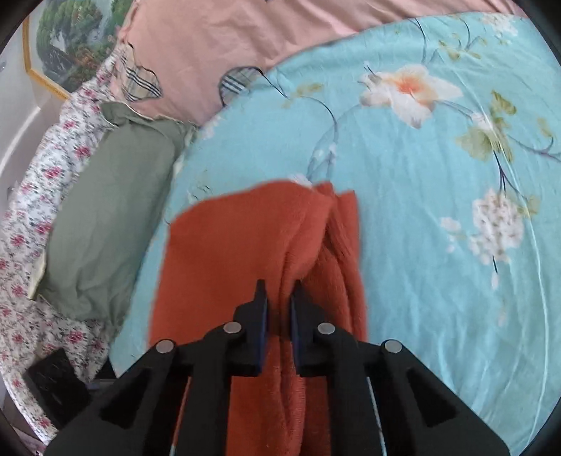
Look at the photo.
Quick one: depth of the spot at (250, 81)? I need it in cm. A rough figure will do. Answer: 36 cm.
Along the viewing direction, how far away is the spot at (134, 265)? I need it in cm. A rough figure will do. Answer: 45 cm.
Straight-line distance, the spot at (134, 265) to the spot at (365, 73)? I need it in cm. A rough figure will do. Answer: 59 cm.
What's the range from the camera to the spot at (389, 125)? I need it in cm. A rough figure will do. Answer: 17 cm.
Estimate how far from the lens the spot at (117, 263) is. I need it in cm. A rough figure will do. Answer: 41 cm.
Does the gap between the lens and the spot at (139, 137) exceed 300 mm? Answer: Yes.
